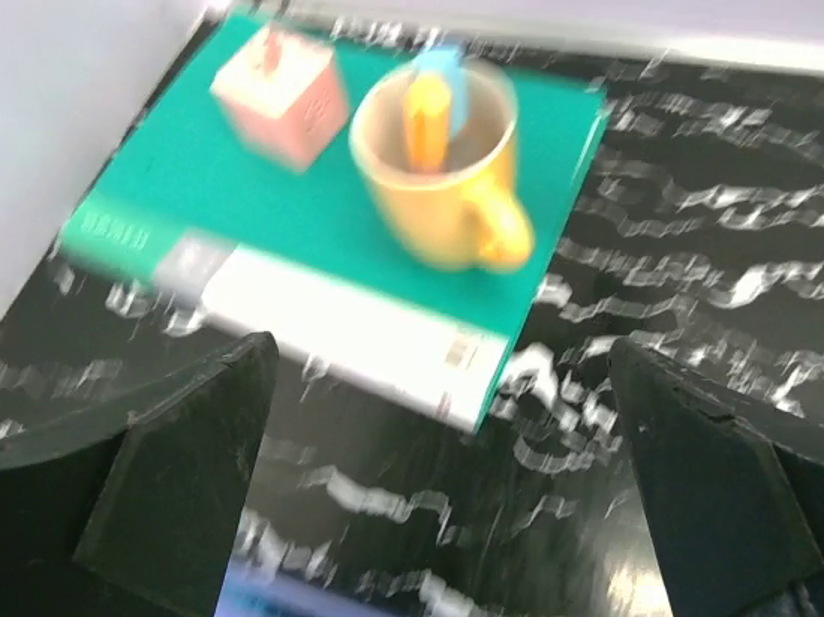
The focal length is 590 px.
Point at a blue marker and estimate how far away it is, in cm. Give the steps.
Location: (444, 57)
Edge pixels: (433, 46), (468, 117)
Size in the image = sqrt((468 - 433)^2 + (117 - 46)^2) = 79 px
Actual size ≈ 3.9 cm
Distance = focal length * actual size / size in the image = 590 * 3.9 / 79 = 29.1 cm
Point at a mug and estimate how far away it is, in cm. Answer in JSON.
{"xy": [460, 217], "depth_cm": 30.2}
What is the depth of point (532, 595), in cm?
28.0
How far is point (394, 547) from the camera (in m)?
0.298
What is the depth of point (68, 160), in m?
0.424
